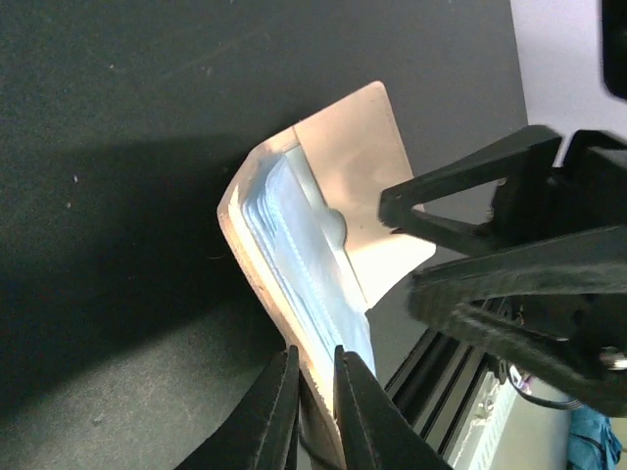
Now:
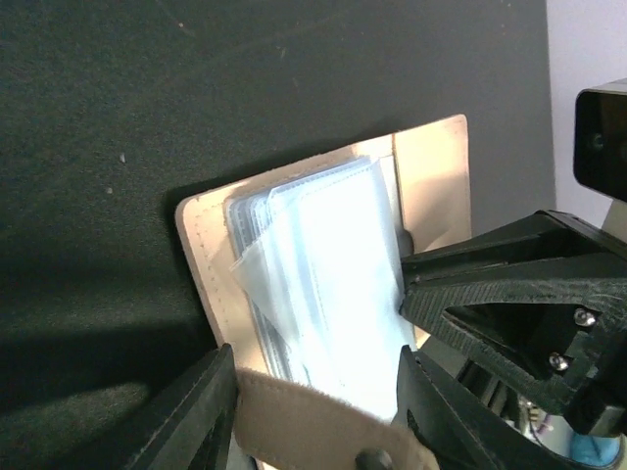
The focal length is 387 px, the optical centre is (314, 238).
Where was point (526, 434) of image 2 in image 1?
[511, 383]
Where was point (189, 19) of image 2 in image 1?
[118, 60]
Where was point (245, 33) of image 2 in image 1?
[170, 62]
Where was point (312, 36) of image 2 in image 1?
[235, 52]
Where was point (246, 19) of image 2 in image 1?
[170, 49]
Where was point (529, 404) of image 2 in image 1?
hidden
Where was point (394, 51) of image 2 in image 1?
[324, 48]
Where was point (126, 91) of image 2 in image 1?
[72, 127]
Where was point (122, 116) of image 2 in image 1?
[71, 146]
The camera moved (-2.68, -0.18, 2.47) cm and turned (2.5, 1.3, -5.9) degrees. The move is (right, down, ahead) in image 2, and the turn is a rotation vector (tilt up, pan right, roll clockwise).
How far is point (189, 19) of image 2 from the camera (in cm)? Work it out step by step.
In image 1: (118, 60)
Lens distortion: small
With the camera's turn undone = (118, 60) rotated by (-2.5, -1.3, 5.9) degrees = (129, 59)
Disparity in x = 129 - 189 = -60 px
Pixels from centre = 129 - 314 = -185 px
Depth = (focal length · move right - pixels from centre · move ahead) / disparity = (387 · (-2.68) - (-185) · 2.47) / (-60) = (-1037.16 - (-456.95)) / (-60) = -580.21 / (-60) = 9.7 cm
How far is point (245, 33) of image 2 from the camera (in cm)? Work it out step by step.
In image 1: (170, 62)
Lens distortion: small
With the camera's turn undone = (170, 62) rotated by (-2.5, -1.3, 5.9) degrees = (181, 67)
Disparity in x = 181 - 245 = -64 px
Pixels from centre = 181 - 314 = -133 px
Depth = (focal length · move right - pixels from centre · move ahead) / disparity = (387 · (-2.68) - (-133) · 2.47) / (-64) = (-1037.16 - (-328.51)) / (-64) = -708.65 / (-64) = 11.1 cm
